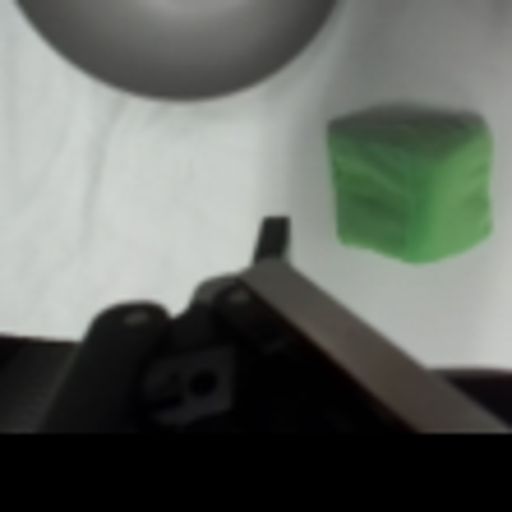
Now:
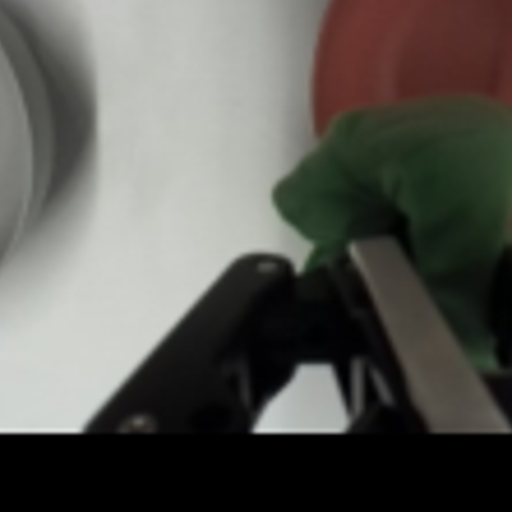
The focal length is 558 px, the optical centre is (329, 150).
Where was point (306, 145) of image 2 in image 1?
out of view
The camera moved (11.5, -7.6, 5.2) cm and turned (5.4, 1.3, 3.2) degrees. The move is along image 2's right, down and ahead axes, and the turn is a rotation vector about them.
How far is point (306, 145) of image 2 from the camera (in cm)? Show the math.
In image 1: out of view, so can't triangulate
Estimated depth ≈ 28.1 cm
